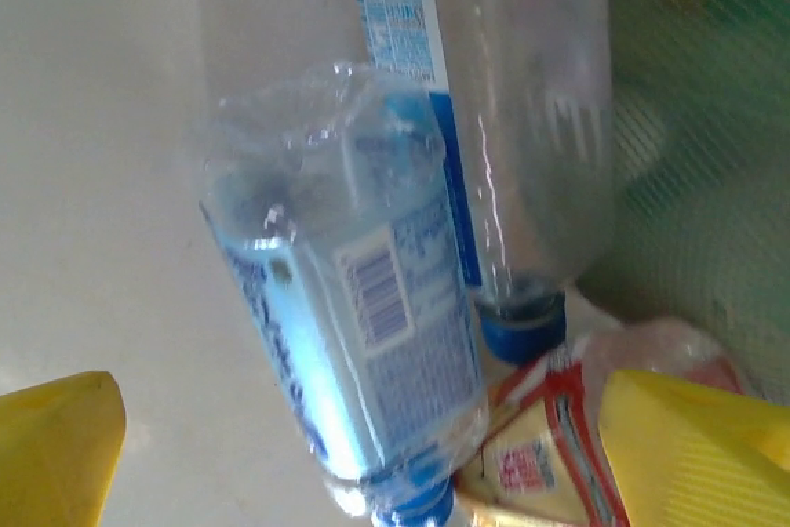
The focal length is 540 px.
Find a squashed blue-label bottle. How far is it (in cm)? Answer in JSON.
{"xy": [349, 320], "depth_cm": 12.4}
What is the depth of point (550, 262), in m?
0.169
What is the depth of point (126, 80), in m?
0.139
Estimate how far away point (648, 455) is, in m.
0.079
